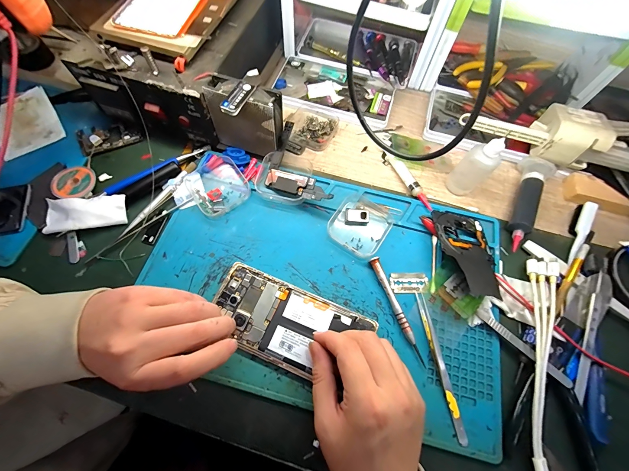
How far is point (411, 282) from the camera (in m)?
0.298
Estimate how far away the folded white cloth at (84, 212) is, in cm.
31.2
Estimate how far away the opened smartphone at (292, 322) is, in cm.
27.4
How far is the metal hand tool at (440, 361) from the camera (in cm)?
26.9
